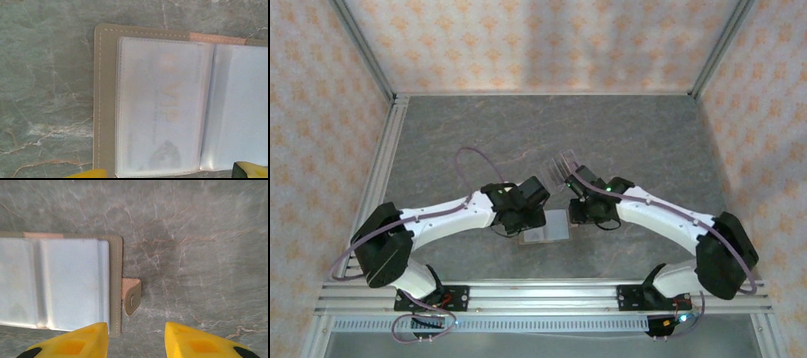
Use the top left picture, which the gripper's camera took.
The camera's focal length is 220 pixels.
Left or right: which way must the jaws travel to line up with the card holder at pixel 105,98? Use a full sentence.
In the photo, the card holder at pixel 105,98 is found to the left of the gripper.
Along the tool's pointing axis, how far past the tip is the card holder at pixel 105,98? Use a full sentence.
To be level with the card holder at pixel 105,98, the gripper must still advance 57 mm.
